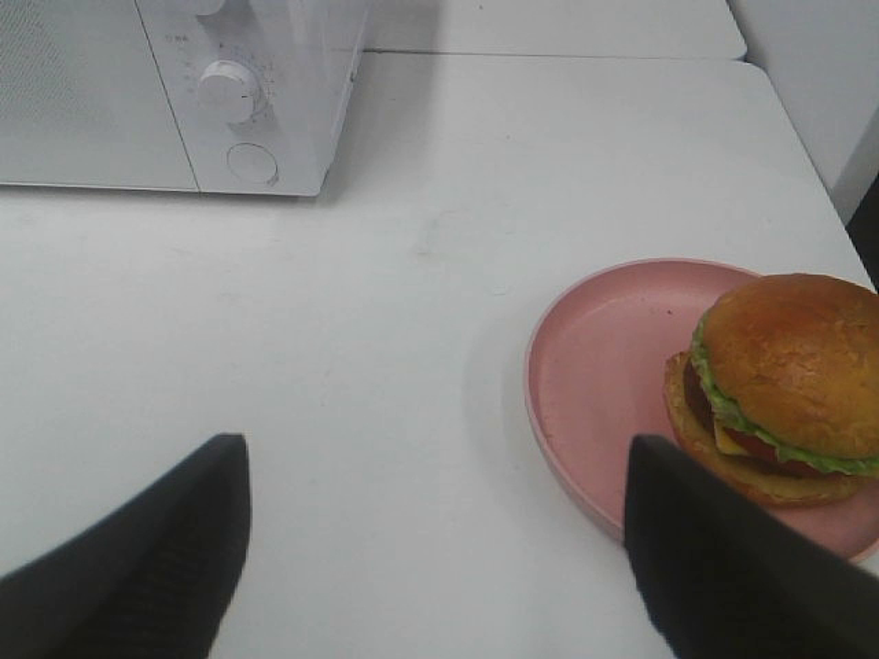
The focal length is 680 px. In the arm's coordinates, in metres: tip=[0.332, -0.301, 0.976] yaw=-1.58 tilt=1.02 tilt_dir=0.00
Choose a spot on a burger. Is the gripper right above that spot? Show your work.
Burger: pixel (790, 386)
Going straight down, the gripper lands: below the picture
Error right in the picture ~ 0.162 m
Error up in the picture ~ 0.110 m
Picture right, in the arm's axes = (cos(yaw), sin(yaw)) = (cos(-1.58), sin(-1.58)) = (-0.009, -1.000)
Picture up, in the arm's axes = (-sin(yaw), cos(yaw)) = (1.000, -0.009)
Move = error right * picture right + error up * picture up = 0.162 * (-0.009, -1.000) + 0.110 * (1.000, -0.009) = (0.109, -0.163) m
Goal = tip + move = (0.332, -0.301) + (0.109, -0.163) = (0.441, -0.464) m
Distance to move = sqrt(0.109**2 + (-0.163)**2) = 0.196 m
Lined up (within 0.02 m)? 0.196 >= 0.02, so no
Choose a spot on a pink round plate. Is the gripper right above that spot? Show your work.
Pink round plate: pixel (618, 372)
Going straight down, the gripper lands: below the picture
Error right in the picture ~ 0.113 m
Error up in the picture ~ 0.172 m
Picture right, in the arm's axes = (cos(yaw), sin(yaw)) = (cos(-1.58), sin(-1.58)) = (-0.009, -1.000)
Picture up, in the arm's axes = (-sin(yaw), cos(yaw)) = (1.000, -0.009)
Move = error right * picture right + error up * picture up = 0.113 * (-0.009, -1.000) + 0.172 * (1.000, -0.009) = (0.171, -0.115) m
Goal = tip + move = (0.332, -0.301) + (0.171, -0.115) = (0.503, -0.416) m
Distance to move = sqrt(0.171**2 + (-0.115)**2) = 0.206 m
Lined up (within 0.02 m)? 0.206 >= 0.02, so no
